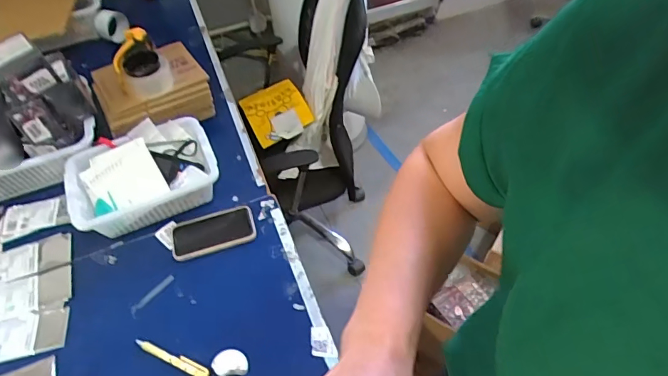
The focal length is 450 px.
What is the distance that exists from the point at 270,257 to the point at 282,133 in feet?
2.044

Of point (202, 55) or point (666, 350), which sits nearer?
point (666, 350)

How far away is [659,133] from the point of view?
0.624ft

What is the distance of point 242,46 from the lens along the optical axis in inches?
89.12

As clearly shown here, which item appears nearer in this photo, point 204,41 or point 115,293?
point 115,293

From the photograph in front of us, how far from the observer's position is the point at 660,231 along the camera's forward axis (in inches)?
7.36

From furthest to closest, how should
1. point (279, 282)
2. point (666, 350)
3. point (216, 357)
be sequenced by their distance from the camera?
point (279, 282)
point (216, 357)
point (666, 350)

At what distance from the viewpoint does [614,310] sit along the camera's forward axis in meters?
0.201

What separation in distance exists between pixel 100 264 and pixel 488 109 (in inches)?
30.38

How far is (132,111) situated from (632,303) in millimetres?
1030

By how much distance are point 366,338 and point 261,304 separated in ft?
1.629

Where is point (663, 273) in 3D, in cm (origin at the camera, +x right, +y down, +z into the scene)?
(13.5, 3.5, 18.4)

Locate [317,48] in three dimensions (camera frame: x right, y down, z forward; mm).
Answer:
(-46, -398, 1277)

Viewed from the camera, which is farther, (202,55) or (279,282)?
(202,55)

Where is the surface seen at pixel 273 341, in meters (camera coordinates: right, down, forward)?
(-0.096, 0.243, 0.712)

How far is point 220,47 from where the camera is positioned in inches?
87.84

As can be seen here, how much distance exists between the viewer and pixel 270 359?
69.5cm

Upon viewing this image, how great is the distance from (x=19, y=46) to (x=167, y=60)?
29.6cm

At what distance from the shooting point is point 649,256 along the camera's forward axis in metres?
0.190

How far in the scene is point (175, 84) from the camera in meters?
1.054

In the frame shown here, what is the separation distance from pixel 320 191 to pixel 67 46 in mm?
866

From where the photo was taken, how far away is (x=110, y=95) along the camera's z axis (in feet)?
3.577

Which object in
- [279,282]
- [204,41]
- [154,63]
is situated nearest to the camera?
[279,282]
